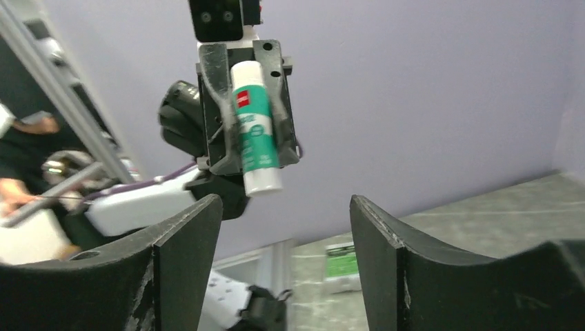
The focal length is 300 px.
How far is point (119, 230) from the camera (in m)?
0.42
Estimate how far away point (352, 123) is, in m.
0.68
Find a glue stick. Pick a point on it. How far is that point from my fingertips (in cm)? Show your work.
Where the fingertips would meet: pixel (286, 201), depth ~ 14.9 cm
Glue stick: pixel (263, 183), depth ~ 15.4 cm
Ahead = object depth - fingertip depth = 15.4 - 14.9 = 0.5 cm
Right of the fingertips ~ -1.2 cm
Down from the fingertips ~ -0.9 cm
Distance = sqrt(ahead**2 + right**2 + down**2) = sqrt(0.5**2 + (-1.2)**2 + (-0.9)**2) = 1.6 cm
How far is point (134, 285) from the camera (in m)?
0.07
